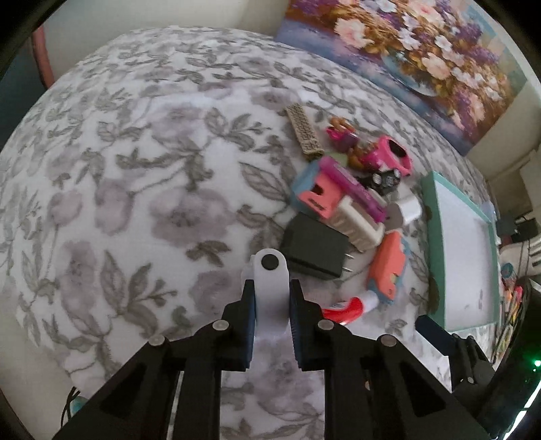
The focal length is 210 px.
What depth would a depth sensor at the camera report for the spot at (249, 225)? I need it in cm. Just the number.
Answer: 17.9
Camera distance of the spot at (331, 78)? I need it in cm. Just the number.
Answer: 29.8
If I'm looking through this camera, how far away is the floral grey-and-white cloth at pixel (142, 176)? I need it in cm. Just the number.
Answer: 17.0
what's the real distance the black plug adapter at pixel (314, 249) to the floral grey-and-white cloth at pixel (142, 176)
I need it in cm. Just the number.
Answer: 17.3
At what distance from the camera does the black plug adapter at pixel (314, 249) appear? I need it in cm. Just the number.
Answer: 15.5
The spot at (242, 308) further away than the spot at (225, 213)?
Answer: No
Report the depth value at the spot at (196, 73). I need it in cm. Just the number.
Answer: 23.3
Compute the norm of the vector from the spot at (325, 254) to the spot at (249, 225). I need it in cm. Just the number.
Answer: 6.9
